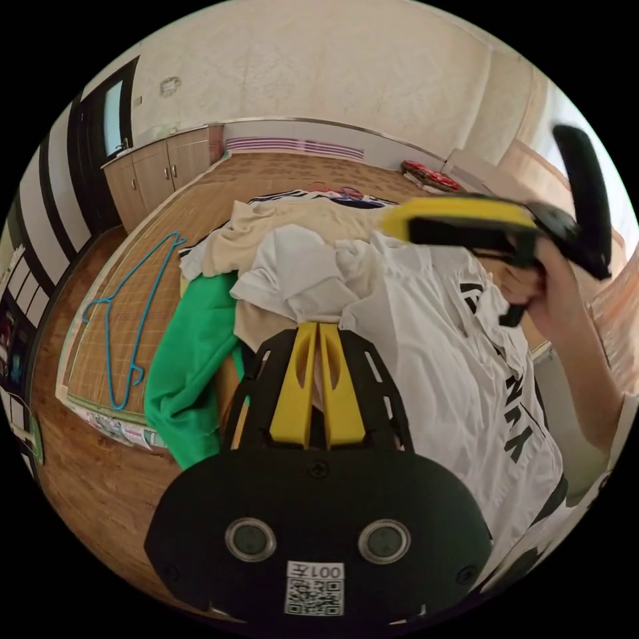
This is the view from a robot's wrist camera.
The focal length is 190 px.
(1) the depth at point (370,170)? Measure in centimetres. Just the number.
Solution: 114.4
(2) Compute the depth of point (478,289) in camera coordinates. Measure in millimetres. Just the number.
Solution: 299
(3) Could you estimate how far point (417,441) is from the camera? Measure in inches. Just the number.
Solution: 6.1
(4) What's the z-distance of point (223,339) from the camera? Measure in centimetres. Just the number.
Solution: 16.9
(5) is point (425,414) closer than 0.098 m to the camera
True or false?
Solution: False.
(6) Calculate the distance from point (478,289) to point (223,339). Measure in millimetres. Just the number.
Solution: 442
